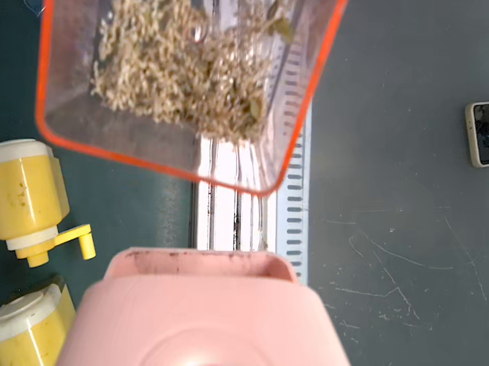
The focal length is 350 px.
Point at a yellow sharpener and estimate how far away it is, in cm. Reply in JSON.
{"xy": [20, 174], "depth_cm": 23.9}
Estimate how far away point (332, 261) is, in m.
0.387
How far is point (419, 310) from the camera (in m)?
0.413
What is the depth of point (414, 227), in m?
0.417
